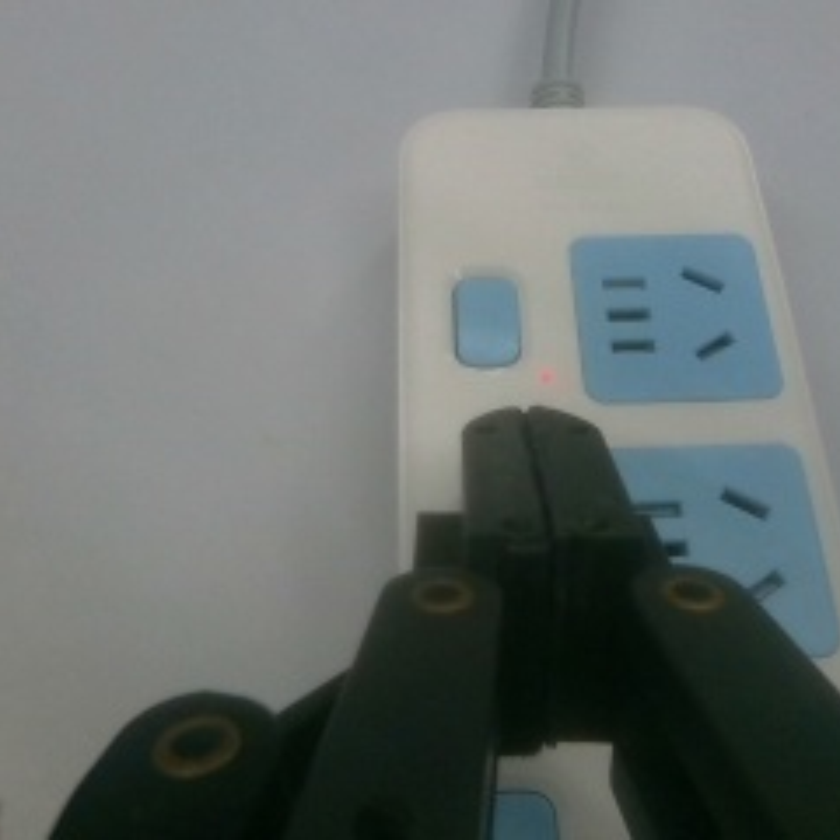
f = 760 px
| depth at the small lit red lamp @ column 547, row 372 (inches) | 5 |
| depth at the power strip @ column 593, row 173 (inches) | 6 |
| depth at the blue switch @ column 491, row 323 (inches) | 5 |
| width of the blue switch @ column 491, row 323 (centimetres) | 1 |
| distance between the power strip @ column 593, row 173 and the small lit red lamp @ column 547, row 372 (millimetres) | 45 |
